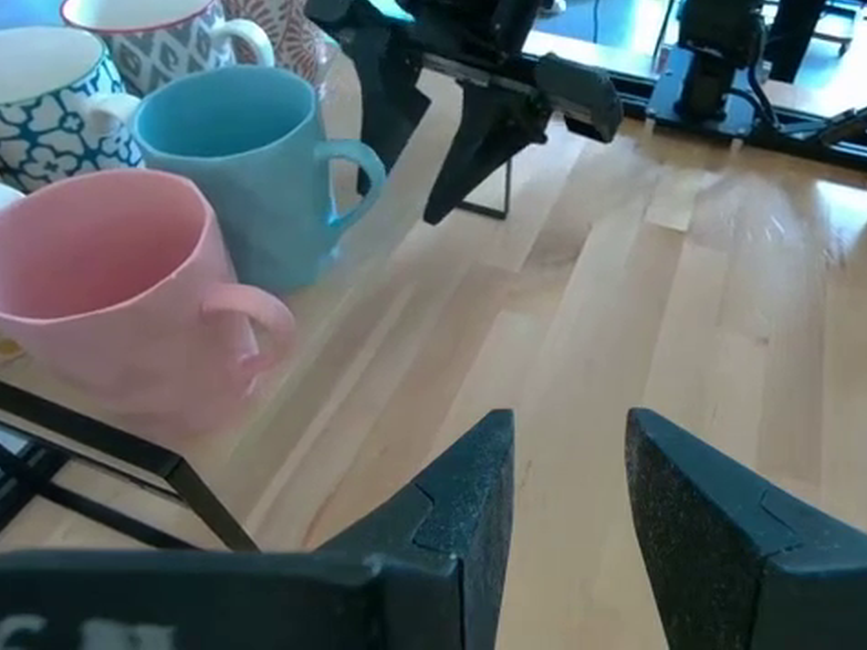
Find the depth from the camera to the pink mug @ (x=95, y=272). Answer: 10.0 inches
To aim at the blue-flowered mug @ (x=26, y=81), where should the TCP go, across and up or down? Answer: left: 9.7 inches, up: 2.8 inches
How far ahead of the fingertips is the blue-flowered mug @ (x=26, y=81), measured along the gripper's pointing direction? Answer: 8.3 inches
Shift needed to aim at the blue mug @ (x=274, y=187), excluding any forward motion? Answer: left: 4.8 inches, up: 0.9 inches
